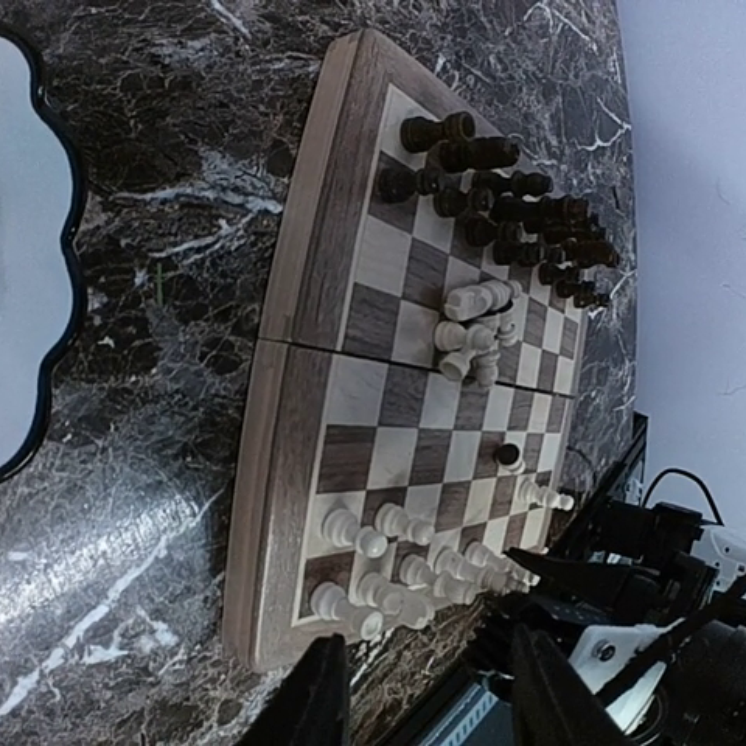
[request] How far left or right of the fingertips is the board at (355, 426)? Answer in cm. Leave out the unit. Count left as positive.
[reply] 3.0
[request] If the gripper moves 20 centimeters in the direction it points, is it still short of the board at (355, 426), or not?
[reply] No
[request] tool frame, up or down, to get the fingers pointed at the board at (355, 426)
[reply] down
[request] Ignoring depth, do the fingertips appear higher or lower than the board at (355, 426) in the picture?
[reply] Lower
